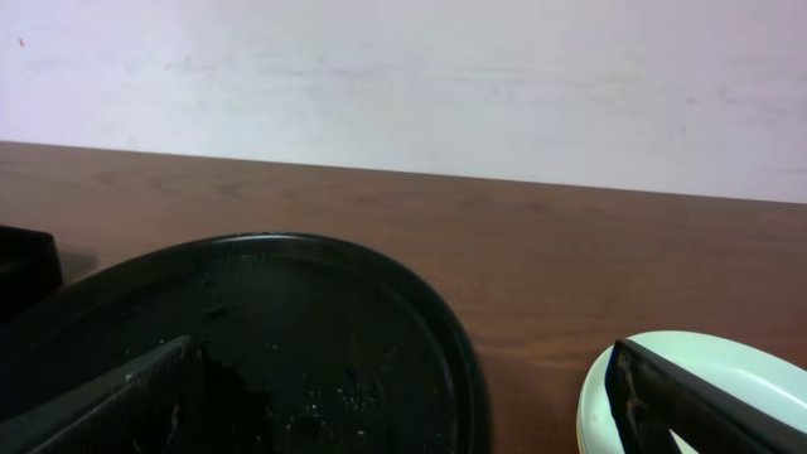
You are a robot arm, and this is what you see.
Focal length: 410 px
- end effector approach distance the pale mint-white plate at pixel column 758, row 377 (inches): 5.5
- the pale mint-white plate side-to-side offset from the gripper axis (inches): right 9.7
